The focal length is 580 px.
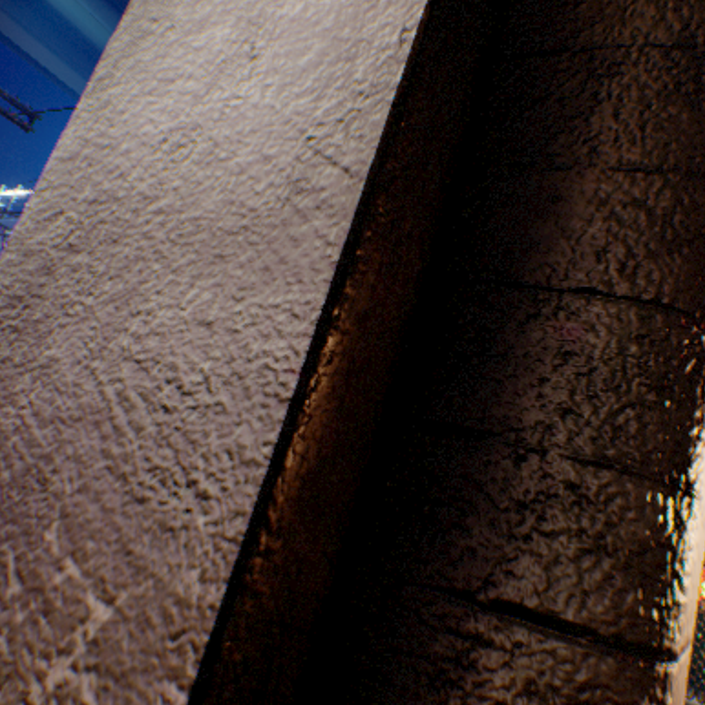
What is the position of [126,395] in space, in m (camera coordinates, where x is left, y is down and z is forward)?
(0.58, 0.11, 1.60)

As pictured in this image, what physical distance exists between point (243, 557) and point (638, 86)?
1613 mm

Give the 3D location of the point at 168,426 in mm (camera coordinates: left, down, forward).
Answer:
(439, 181, 1478)

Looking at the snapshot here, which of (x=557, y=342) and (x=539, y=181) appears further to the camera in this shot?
(x=539, y=181)

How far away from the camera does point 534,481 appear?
1.35 m

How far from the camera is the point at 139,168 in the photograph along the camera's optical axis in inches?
78.9

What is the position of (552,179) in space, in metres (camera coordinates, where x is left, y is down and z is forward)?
(-0.57, -0.49, 1.61)

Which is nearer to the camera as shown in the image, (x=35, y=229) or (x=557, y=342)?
(x=557, y=342)

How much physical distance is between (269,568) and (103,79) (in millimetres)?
2039

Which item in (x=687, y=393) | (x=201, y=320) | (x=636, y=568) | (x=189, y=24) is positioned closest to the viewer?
(x=636, y=568)

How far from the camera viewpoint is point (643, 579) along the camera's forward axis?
1.23 meters

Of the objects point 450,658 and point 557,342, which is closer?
point 450,658

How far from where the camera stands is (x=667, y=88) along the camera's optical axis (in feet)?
5.12

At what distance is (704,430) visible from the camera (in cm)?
136

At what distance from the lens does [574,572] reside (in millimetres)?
1252

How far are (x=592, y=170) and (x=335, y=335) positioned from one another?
0.86 m

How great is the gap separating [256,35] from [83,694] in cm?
189

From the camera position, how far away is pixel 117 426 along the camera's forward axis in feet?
5.17

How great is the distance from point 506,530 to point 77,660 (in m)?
0.99

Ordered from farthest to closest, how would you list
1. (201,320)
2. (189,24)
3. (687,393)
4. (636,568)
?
(189,24), (201,320), (687,393), (636,568)

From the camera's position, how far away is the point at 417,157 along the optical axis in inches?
63.8

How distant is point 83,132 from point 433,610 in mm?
2090

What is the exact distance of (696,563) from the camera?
5.58 feet
